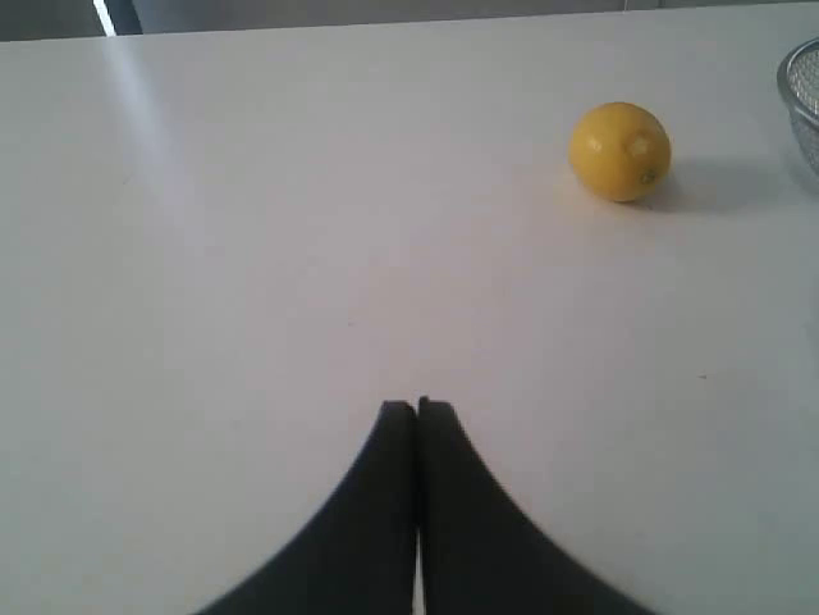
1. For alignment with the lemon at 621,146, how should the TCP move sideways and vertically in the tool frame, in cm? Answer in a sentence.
The lateral and vertical move bringing the gripper in line with the lemon at 621,146 is 12.6 cm to the right and 1.3 cm up.
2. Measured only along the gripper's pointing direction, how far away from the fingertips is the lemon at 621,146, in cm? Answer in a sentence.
The forward offset of the lemon at 621,146 from the gripper's fingertips along the gripper's axis is 28.0 cm.
